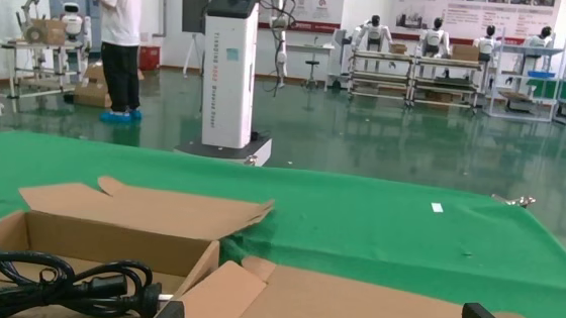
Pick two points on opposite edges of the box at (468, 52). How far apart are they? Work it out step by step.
Physical size ≈ 35.6 cm
Endpoints: (452, 51), (478, 54)
Apparent size = √((478 − 452)² + (54 − 51)²) = 26 px
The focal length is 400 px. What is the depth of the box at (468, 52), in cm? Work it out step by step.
Distance from the camera = focal length × physical size / apparent size = 400 × 35.6 / 26 = 547.7 cm
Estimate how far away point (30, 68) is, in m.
4.939
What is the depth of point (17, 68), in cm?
480.5
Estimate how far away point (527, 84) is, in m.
5.478
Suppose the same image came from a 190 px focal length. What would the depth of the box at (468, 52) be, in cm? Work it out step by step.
Distance from the camera = focal length × physical size / apparent size = 190 × 35.6 / 26 = 260.2 cm
